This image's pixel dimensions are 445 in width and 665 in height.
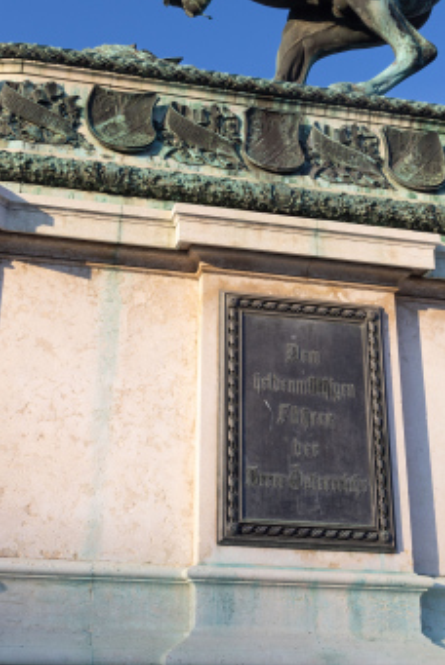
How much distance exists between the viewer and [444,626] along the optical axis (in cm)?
772

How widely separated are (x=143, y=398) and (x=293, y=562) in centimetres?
150

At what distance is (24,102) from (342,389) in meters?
3.33

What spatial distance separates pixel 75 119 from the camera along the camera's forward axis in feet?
27.6

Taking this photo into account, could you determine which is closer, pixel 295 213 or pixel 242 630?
pixel 242 630

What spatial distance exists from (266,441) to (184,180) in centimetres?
208

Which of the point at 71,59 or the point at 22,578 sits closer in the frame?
the point at 22,578

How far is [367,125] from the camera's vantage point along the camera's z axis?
9.27 m

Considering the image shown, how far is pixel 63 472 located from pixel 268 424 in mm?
1443

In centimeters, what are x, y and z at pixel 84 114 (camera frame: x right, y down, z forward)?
(-110, -174, 845)

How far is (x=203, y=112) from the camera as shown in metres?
8.75

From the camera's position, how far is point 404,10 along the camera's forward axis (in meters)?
10.5

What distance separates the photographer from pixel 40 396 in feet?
24.6

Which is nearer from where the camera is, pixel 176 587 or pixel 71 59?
pixel 176 587

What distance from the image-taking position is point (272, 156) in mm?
8758

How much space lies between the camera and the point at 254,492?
294 inches

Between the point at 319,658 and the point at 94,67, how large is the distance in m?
4.76

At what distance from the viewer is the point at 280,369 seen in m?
7.76

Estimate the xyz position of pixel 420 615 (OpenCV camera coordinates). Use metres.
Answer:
(1.34, 1.90, 7.61)

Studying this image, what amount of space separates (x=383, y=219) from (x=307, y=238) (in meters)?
0.90

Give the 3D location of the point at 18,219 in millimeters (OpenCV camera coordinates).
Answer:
(-1459, -807, 7624)
